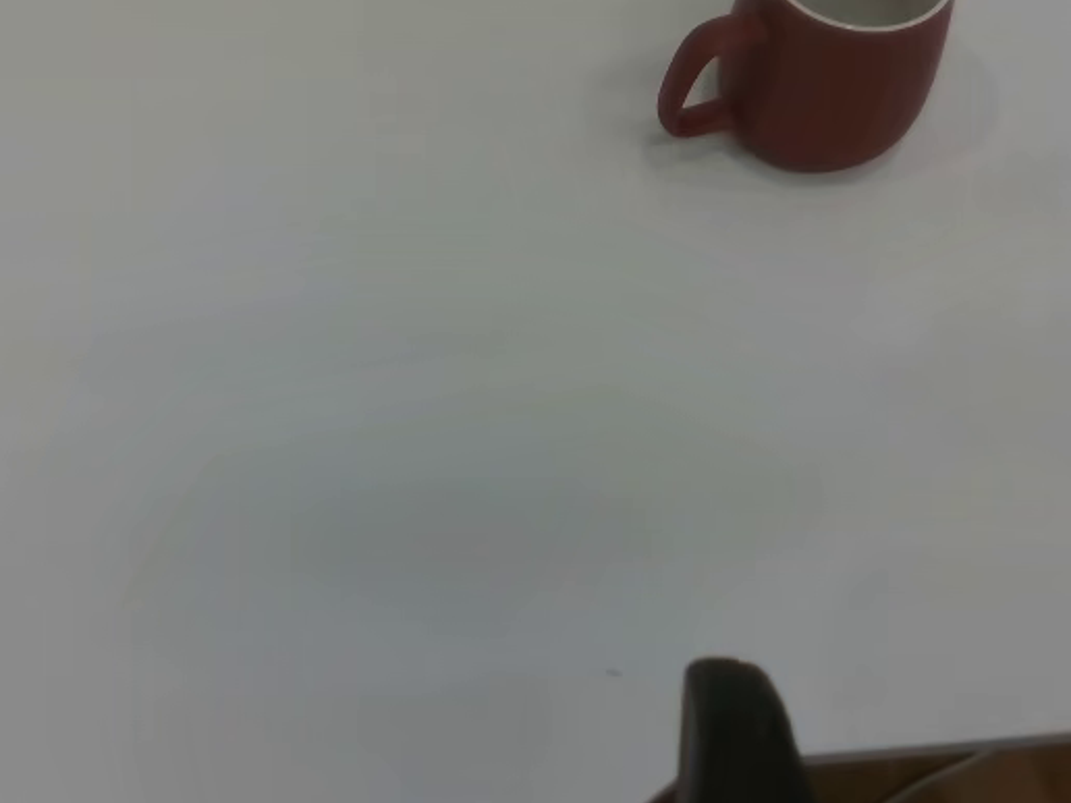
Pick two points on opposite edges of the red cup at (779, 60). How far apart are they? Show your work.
True size ≈ 11.2 cm
Edges: (673, 60), (941, 60)
Size in pixels = 941 - 673 = 268 px
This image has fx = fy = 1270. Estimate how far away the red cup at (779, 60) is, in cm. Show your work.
Distance = focal length · true size / size in pixels = 1270 · 11.2 / 268 = 53.1 cm
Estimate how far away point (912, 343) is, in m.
0.549
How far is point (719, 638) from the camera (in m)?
0.491
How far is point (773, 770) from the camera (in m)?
0.102
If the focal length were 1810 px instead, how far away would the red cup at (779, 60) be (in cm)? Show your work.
Distance = focal length · true size / size in pixels = 1810 · 11.2 / 268 = 75.6 cm
